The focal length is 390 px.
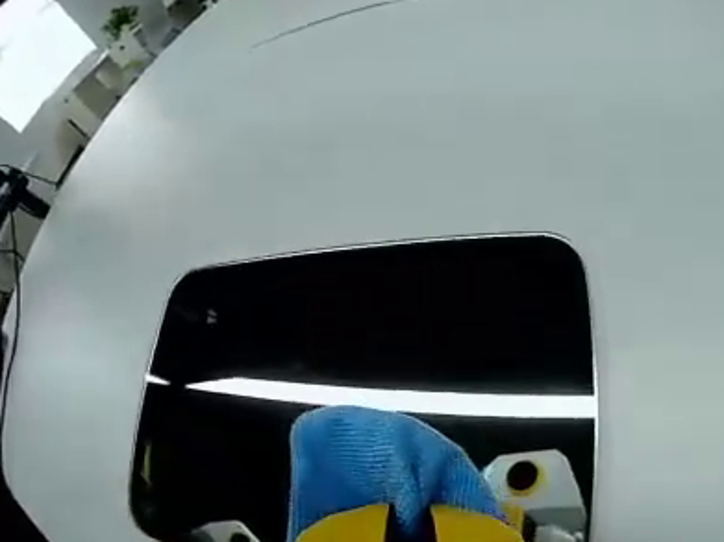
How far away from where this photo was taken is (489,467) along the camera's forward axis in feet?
0.368

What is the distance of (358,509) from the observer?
0.295ft

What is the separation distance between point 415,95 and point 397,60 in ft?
0.202

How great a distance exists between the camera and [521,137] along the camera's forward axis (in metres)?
0.188

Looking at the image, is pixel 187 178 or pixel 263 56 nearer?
pixel 187 178

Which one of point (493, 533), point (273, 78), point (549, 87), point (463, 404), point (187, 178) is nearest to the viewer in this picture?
point (493, 533)

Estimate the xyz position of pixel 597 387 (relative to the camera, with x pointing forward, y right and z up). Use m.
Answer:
(0.113, 0.082, -0.038)

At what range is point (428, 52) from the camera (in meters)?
0.266

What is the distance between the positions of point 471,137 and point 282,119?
0.498ft

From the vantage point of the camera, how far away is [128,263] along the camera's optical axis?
10.81 inches

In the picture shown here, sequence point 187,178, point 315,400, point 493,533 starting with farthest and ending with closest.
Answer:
point 187,178
point 315,400
point 493,533

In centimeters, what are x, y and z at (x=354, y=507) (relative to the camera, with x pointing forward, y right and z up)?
(9.7, -0.3, -6.8)

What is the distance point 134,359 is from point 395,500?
200 mm

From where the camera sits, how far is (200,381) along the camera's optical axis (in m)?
0.180

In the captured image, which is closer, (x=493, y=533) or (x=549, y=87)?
(x=493, y=533)

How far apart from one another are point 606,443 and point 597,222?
0.307 feet

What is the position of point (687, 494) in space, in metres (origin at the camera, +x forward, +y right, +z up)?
(0.083, 0.114, -0.073)

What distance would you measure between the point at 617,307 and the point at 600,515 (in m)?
0.078

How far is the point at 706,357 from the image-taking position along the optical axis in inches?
4.05

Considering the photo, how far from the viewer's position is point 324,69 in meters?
0.305

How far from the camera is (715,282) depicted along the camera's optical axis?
0.375 feet

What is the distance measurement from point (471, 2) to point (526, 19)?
72 millimetres

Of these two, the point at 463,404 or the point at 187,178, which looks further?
the point at 187,178
